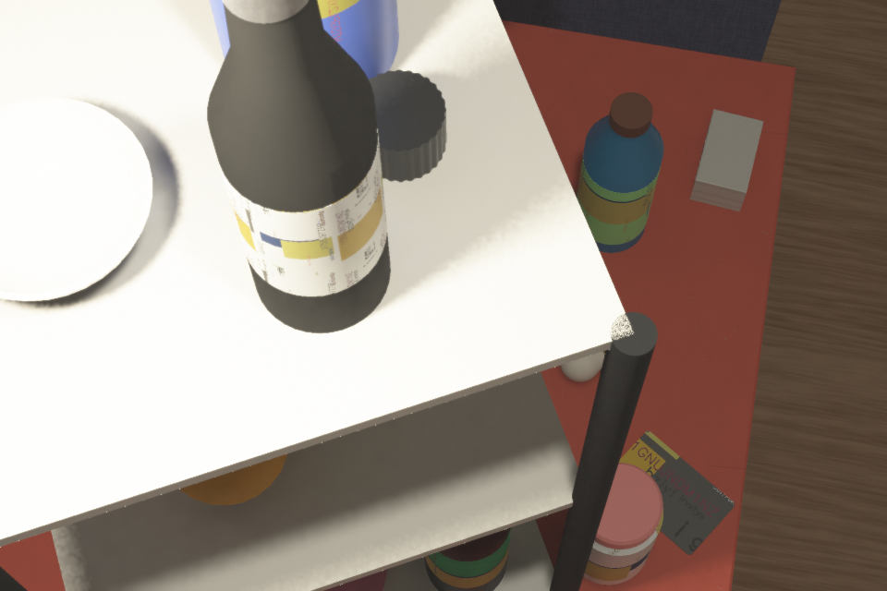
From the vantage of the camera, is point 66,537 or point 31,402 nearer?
point 31,402

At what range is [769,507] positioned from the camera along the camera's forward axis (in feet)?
6.560

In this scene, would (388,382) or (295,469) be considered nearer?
(388,382)

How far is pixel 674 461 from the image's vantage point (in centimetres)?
116.1

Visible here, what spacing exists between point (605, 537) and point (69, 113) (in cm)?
50.3

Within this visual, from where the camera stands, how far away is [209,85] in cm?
71.4

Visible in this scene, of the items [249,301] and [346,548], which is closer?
[249,301]

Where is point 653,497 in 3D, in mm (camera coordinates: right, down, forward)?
(141, 136, 1036)

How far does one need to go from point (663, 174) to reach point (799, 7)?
1.157 m

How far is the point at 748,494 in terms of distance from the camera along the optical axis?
200.7 centimetres

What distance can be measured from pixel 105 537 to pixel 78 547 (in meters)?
0.016

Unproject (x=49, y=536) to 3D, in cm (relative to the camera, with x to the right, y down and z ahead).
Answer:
(-29.2, 17.9, 114.3)

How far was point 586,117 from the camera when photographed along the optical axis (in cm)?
128.3

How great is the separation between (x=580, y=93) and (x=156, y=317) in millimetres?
693

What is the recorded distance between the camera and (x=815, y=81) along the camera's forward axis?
225.8cm

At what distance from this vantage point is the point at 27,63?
720 mm

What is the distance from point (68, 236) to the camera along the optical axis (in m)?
0.678
